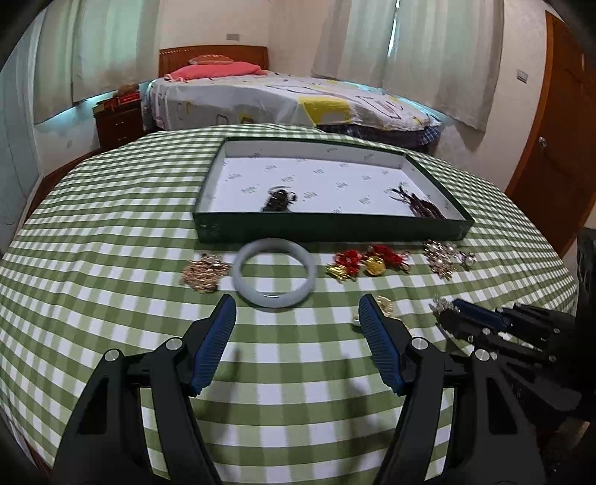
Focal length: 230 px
Q1. At which pixel can you see the dark green tray, and how far away, in cm? Write 'None' for anything that's not in the picture.
A1. column 328, row 228, 21.1 cm

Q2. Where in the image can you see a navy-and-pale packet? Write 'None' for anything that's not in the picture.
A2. None

Q3. Which is at less depth: the point at column 165, row 249 or the nightstand? Write 'None' for anything that's not in the picture.
A3. point at column 165, row 249

Q4. What's the depth of the point at column 236, row 51 in this frame? Give it in cm. Number only.
A4. 192.2

Q5. In terms of distance from the camera, does the bed near column 283, row 101 exceed the point at column 178, row 210? Reply YES or NO. Write 'None' for anything that's not in the picture.
A5. YES

Q6. Can you tell how far the point at column 281, row 296 is from the camera? Give it in cm. Number only.
A6. 16.5

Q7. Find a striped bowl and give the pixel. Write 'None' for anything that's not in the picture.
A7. None

